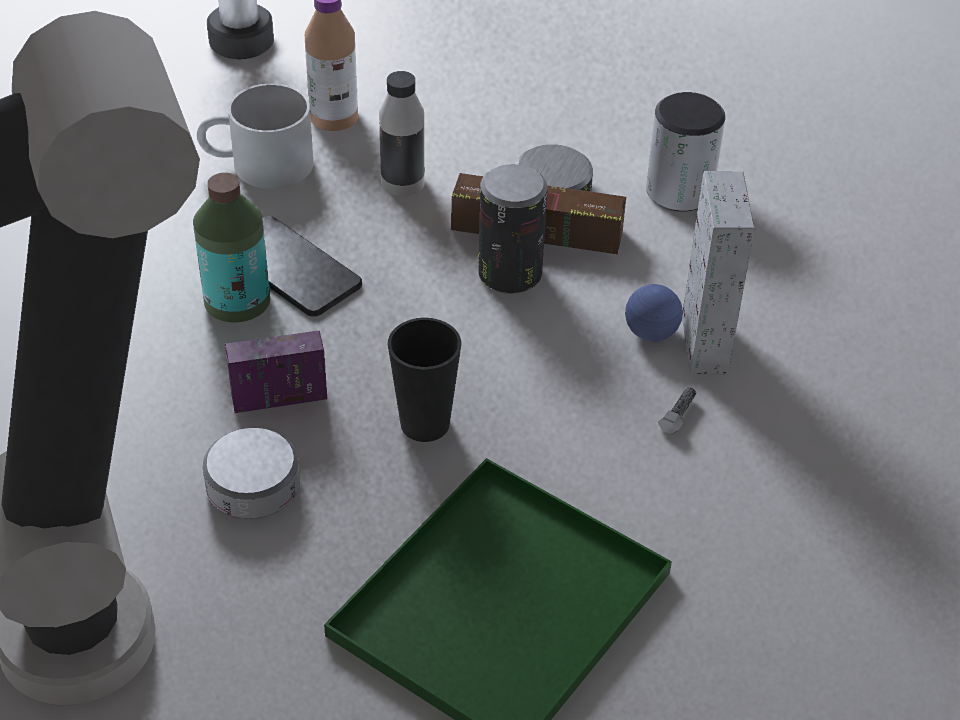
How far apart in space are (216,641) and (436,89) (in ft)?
2.62

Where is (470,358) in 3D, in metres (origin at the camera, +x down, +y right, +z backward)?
(-0.001, -0.009, -1.595)

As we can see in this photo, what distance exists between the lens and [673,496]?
4.841 feet

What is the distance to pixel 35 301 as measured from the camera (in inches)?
42.17

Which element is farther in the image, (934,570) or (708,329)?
(708,329)

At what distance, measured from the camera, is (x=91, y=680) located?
1.29m

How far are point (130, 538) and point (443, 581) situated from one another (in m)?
0.28

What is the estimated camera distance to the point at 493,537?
143.4 cm

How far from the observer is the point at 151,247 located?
170.1cm

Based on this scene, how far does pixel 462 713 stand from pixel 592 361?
16.98 inches

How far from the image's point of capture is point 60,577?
1.21 metres

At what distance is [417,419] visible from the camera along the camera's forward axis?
58.69 inches

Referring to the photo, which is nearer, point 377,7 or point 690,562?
point 690,562

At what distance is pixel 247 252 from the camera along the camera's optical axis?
1.57 m

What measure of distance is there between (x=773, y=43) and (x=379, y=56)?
481mm

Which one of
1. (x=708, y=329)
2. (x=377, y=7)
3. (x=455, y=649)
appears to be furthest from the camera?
(x=377, y=7)

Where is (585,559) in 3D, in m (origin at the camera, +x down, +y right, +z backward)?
(0.174, 0.092, -1.419)

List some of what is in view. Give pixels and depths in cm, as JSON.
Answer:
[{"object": "mug", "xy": [266, 148], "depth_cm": 173.4}, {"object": "bolt", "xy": [674, 416], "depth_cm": 152.0}]
